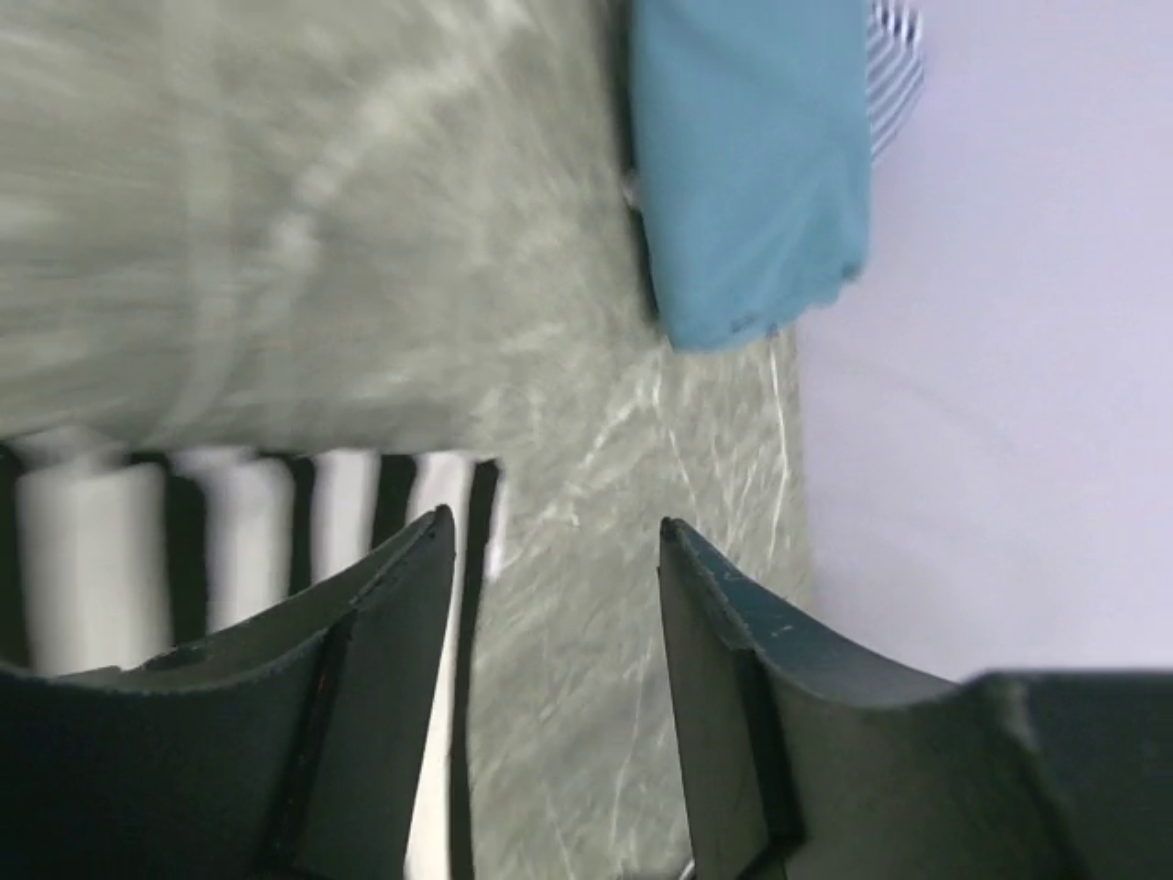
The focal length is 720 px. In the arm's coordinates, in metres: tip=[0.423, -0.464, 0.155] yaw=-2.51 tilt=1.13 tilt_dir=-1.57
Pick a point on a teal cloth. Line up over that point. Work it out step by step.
Teal cloth: pixel (746, 87)
Spot straight below the gripper: (297, 486)
Offset right in the image: about 0.197 m
Offset up in the image: about 0.171 m
Image right, in the arm's axes = (cos(yaw), sin(yaw)) = (cos(-2.51), sin(-2.51)) = (-0.807, -0.590)
Image up, in the arm's axes = (-sin(yaw), cos(yaw)) = (0.590, -0.807)
Move = offset right * image right + offset up * image up = 0.197 * (-0.807, -0.590) + 0.171 * (0.590, -0.807) = (-0.058, -0.254) m
New position = tip + move = (0.423, -0.464) + (-0.058, -0.254) = (0.365, -0.718) m
Distance to move = sqrt((-0.058)^2 + (-0.254)^2) = 0.261 m
Lined up before moving (within 0.02 m)? 0.261 >= 0.02, so no
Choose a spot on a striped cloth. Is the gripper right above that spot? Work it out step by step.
Striped cloth: pixel (226, 523)
Spot straight below the gripper: (297, 486)
Offset right in the image: about -0.023 m
Offset up in the image: about -0.008 m
Image right, in the arm's axes = (cos(yaw), sin(yaw)) = (cos(-2.51), sin(-2.51)) = (-0.807, -0.590)
Image up, in the arm's axes = (-sin(yaw), cos(yaw)) = (0.590, -0.807)
Move = offset right * image right + offset up * image up = -0.023 * (-0.807, -0.590) + (-0.008) * (0.590, -0.807) = (0.014, 0.020) m
New position = tip + move = (0.423, -0.464) + (0.014, 0.020) = (0.437, -0.444) m
Distance to move = sqrt(0.014^2 + 0.020^2) = 0.024 m
Lined up (within 0.02 m)? 0.024 >= 0.02, so no
